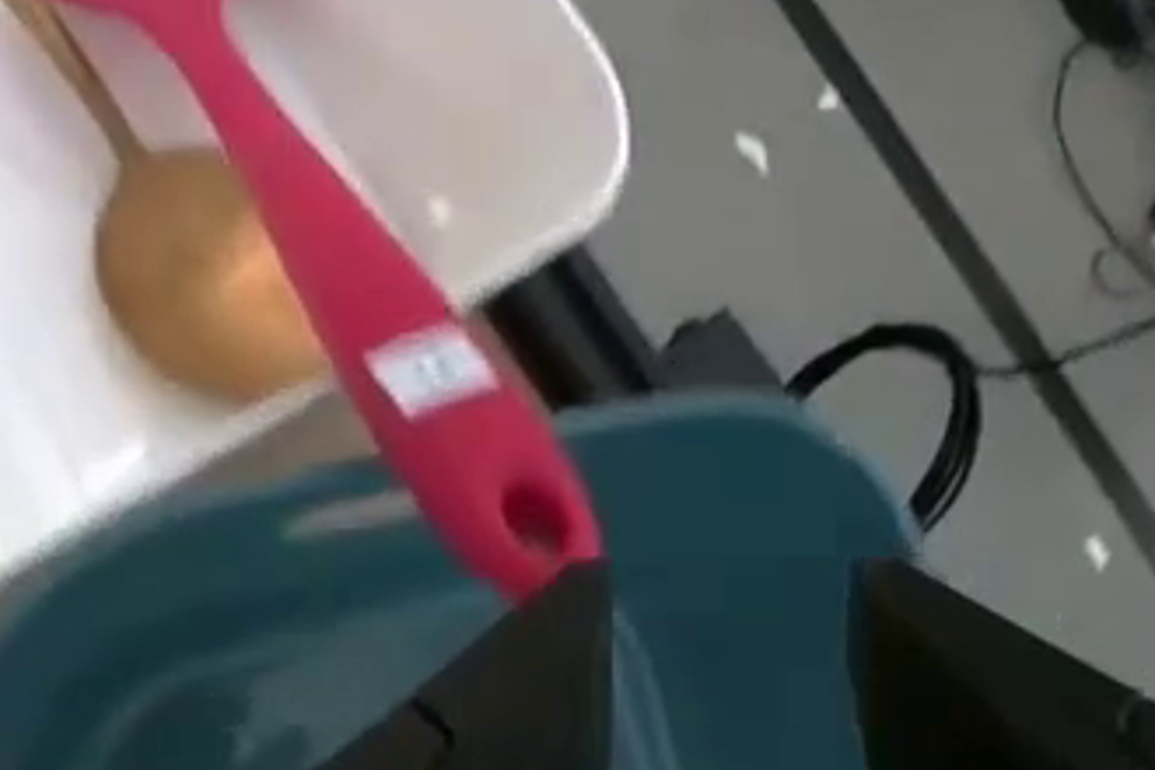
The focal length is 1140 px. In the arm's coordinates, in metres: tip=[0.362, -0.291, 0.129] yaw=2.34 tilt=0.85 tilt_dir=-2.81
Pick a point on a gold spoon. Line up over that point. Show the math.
Gold spoon: pixel (176, 246)
Where the gripper would land: (396, 733)
Gap right in the picture ≈ -0.051 m
Gap up in the picture ≈ 0.075 m
Picture right, in the arm's axes = (cos(yaw), sin(yaw)) = (cos(2.34), sin(2.34)) = (-0.696, 0.718)
Picture up, in the arm's axes = (-sin(yaw), cos(yaw)) = (-0.718, -0.696)
Move = gap right * picture right + gap up * picture up = -0.051 * (-0.696, 0.718) + 0.075 * (-0.718, -0.696) = (-0.018, -0.089) m
Target = tip + move = (0.362, -0.291) + (-0.018, -0.089) = (0.344, -0.380) m
Length of the move = sqrt((-0.018)^2 + (-0.089)^2) = 0.091 m
Lined up before moving (within 0.02 m)? 0.091 >= 0.02, so no
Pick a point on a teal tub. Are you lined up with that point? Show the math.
Teal tub: pixel (299, 645)
Where the gripper would land: (396, 733)
Gap right in the picture ≈ -0.020 m
Gap up in the picture ≈ 0.012 m
Picture right, in the arm's axes = (cos(yaw), sin(yaw)) = (cos(2.34), sin(2.34)) = (-0.696, 0.718)
Picture up, in the arm's axes = (-sin(yaw), cos(yaw)) = (-0.718, -0.696)
Move = gap right * picture right + gap up * picture up = -0.020 * (-0.696, 0.718) + 0.012 * (-0.718, -0.696) = (0.005, -0.023) m
Target = tip + move = (0.362, -0.291) + (0.005, -0.023) = (0.367, -0.314) m
Length of the move = sqrt(0.005^2 + (-0.023)^2) = 0.024 m
Lined up (within 0.02 m)? 0.024 >= 0.02, so no
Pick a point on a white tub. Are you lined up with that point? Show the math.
White tub: pixel (509, 71)
Where the gripper would land: (396, 733)
Gap right in the picture ≈ -0.007 m (measured in the arm's xy plane; from this camera angle, the point appears right of the landing spot)
Gap up in the picture ≈ 0.100 m
Picture right, in the arm's axes = (cos(yaw), sin(yaw)) = (cos(2.34), sin(2.34)) = (-0.696, 0.718)
Picture up, in the arm's axes = (-sin(yaw), cos(yaw)) = (-0.718, -0.696)
Move = gap right * picture right + gap up * picture up = -0.007 * (-0.696, 0.718) + 0.100 * (-0.718, -0.696) = (-0.067, -0.075) m
Target = tip + move = (0.362, -0.291) + (-0.067, -0.075) = (0.295, -0.366) m
Length of the move = sqrt((-0.067)^2 + (-0.075)^2) = 0.101 m
Lined up (within 0.02 m)? 0.101 >= 0.02, so no
